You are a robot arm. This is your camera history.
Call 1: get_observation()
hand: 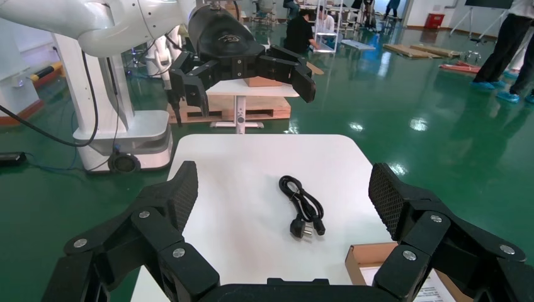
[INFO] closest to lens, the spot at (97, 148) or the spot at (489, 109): The spot at (97, 148).
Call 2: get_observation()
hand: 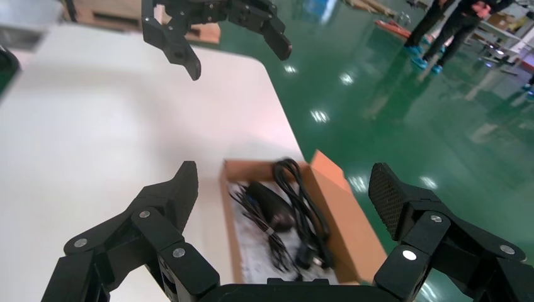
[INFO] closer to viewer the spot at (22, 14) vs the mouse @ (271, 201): The mouse @ (271, 201).
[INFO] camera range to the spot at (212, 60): 2.7 ft.
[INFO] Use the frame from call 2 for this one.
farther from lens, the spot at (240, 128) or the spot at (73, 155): The spot at (240, 128).
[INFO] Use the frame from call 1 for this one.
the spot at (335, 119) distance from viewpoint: 9.9 ft.
